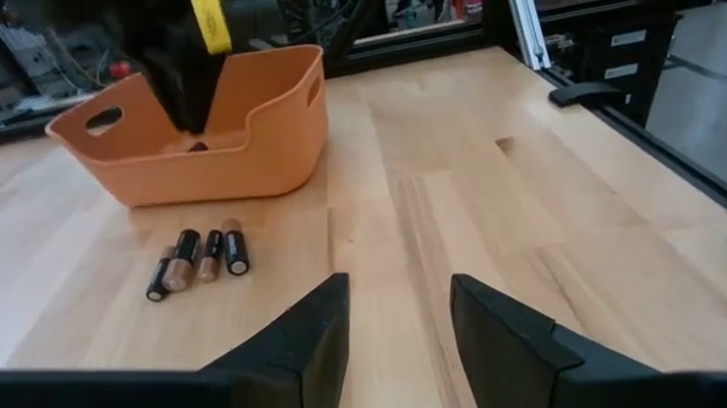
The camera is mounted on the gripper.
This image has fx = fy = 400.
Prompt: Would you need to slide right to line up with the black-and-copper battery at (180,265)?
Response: no

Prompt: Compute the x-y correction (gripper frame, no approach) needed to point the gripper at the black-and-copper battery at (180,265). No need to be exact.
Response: 13 centimeters to the left, then 6 centimeters down.

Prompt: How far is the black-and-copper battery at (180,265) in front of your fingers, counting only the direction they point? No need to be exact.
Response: Approx. 13 centimeters.

